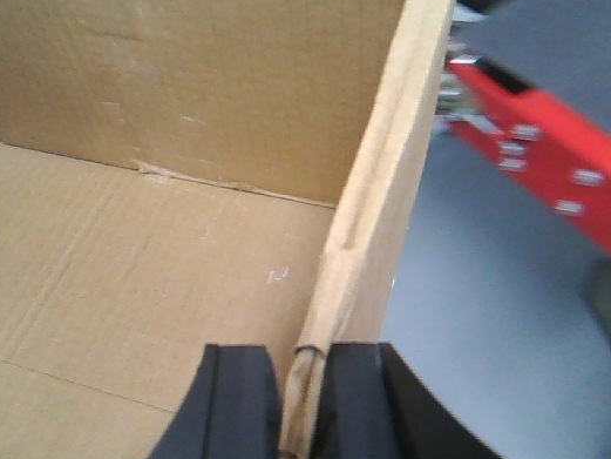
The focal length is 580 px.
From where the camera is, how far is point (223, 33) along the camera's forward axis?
0.891ft

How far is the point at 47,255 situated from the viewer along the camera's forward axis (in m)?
0.343

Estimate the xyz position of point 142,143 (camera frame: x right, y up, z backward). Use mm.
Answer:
(-102, 53, -359)

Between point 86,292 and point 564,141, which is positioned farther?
point 564,141

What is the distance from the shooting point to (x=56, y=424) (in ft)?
0.967

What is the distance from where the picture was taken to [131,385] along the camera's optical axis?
30.6 cm

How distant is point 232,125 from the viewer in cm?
31.7

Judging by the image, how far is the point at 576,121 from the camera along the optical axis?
22.63 inches

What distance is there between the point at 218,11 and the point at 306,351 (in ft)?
0.665

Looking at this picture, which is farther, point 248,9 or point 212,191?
point 212,191

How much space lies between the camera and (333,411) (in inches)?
3.54

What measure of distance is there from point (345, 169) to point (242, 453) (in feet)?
0.877

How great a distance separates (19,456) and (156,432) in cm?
6.8

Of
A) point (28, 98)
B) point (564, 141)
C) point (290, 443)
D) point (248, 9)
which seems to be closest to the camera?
point (290, 443)

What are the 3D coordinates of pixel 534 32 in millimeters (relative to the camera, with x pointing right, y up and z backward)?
(259, 224, -669)

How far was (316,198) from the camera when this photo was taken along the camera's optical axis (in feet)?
1.175

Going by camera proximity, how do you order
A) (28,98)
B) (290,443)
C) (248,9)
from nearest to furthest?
(290,443) → (248,9) → (28,98)

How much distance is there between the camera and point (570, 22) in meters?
0.679

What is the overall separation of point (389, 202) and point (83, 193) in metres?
0.291

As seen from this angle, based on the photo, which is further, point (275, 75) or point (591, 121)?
point (591, 121)

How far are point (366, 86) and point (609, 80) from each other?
45.0 cm

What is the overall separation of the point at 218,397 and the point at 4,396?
26.9 centimetres

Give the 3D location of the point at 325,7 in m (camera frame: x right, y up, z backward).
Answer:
(0.008, 0.094, -0.246)
